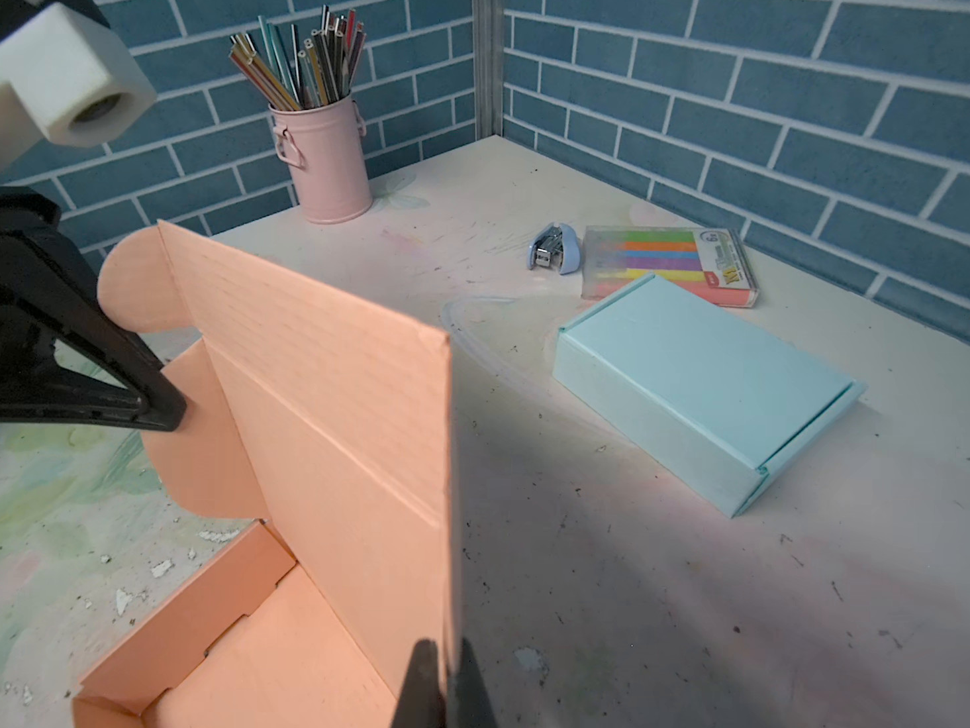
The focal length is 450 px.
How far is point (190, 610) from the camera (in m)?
0.23
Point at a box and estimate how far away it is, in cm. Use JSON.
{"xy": [711, 393], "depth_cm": 27.5}
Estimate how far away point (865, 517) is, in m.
0.26
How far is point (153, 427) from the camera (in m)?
0.19
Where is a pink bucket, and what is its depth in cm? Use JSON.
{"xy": [318, 136], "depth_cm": 49.2}
